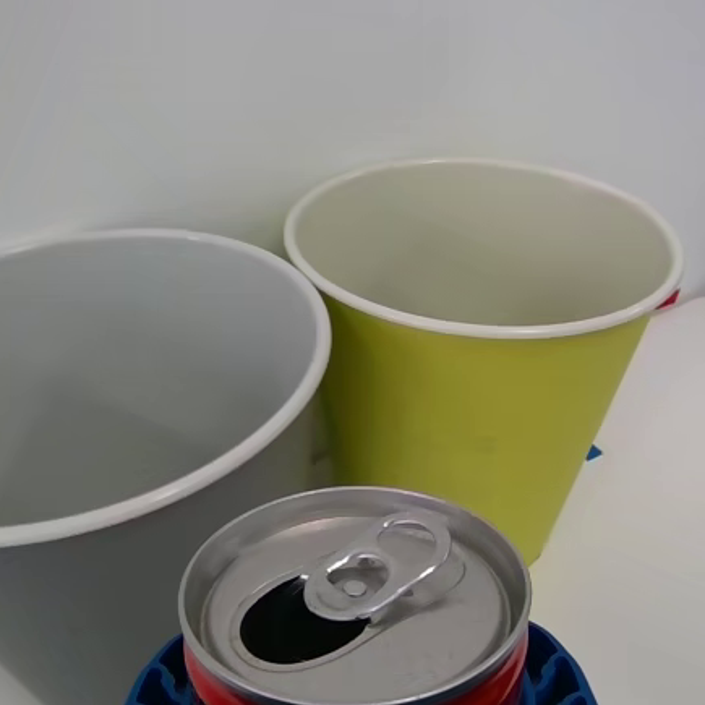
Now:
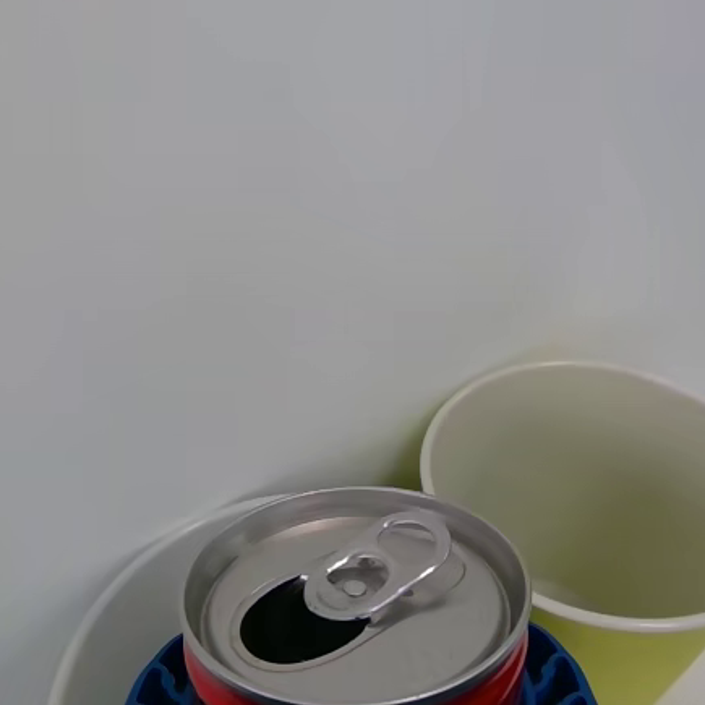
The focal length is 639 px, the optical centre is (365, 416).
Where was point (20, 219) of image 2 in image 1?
out of view
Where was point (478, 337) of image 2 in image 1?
[378, 106]
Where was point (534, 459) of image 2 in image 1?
[444, 272]
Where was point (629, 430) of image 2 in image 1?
[542, 234]
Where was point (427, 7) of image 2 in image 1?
out of view
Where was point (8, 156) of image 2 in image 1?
out of view
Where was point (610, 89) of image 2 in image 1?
out of view
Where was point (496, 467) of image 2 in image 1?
[402, 275]
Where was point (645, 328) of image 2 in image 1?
[584, 165]
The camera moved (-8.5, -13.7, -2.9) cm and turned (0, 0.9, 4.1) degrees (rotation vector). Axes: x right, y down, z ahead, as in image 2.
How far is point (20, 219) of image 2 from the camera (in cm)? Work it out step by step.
Same point in image 1: out of view, so can't triangulate
Estimated depth ≈ 23.2 cm
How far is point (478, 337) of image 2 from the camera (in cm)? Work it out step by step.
Same point in image 1: (378, 106)
Lens distortion: small
Without the rotation = (378, 106) rotated by (0, -0.9, -4.1) degrees = (346, 106)
Parallax in y = 106 - 337 = -231 px
Pixels from centre = 106 - 416 = -310 px
Depth = (focal length * move down - pixels from centre * move ahead) / parallax = (639 * (-13.7) - (-310) * (-2.9)) / (-231) = (-8754.3 - 899) / (-231) = -9653.3 / (-231) = 41.8 cm
